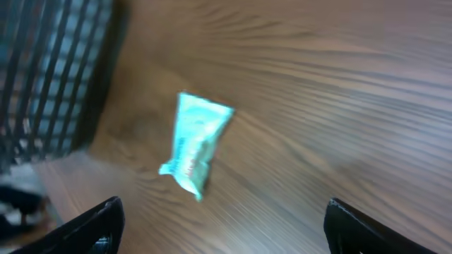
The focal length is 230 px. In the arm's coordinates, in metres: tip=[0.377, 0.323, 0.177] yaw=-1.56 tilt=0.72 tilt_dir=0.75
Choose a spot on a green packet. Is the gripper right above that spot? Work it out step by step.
Green packet: pixel (203, 116)
Spot straight below the gripper: (307, 170)
Error right in the picture ≈ -0.129 m
Error up in the picture ≈ 0.063 m
Picture right, in the arm's axes = (cos(yaw), sin(yaw)) = (cos(-1.56), sin(-1.56)) = (0.011, -1.000)
Picture up, in the arm's axes = (-sin(yaw), cos(yaw)) = (1.000, 0.011)
Move = error right * picture right + error up * picture up = -0.129 * (0.011, -1.000) + 0.063 * (1.000, 0.011) = (0.062, 0.130) m
New position = tip + move = (0.377, 0.323) + (0.062, 0.130) = (0.439, 0.453) m
Distance to move = sqrt(0.062^2 + 0.130^2) = 0.144 m
Lined up (within 0.02 m)? 0.144 >= 0.02, so no
